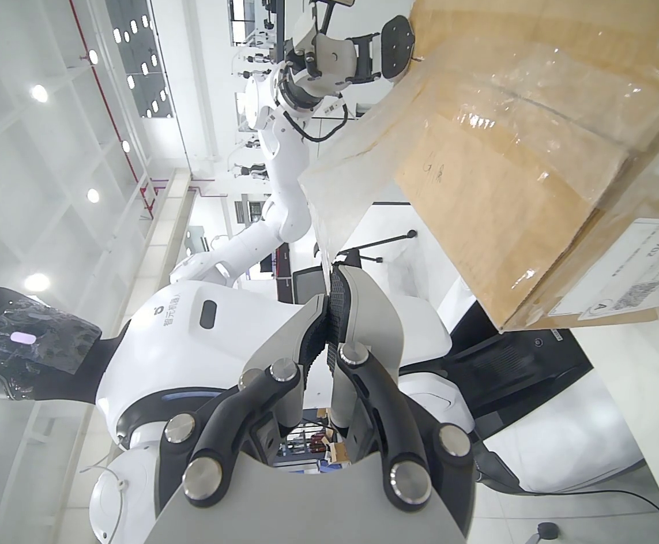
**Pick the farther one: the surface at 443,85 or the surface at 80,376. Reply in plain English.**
The surface at 80,376, I'd say.

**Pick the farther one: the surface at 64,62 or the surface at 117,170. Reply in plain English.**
The surface at 117,170, I'd say.

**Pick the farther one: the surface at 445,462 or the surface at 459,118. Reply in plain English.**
The surface at 459,118, I'd say.

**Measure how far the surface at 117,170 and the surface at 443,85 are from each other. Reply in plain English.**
That's roughly 6.330 metres.

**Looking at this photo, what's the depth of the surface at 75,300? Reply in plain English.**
The surface at 75,300 sits about 3.790 metres away.

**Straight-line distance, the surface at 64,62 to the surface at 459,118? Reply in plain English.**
5.883 metres

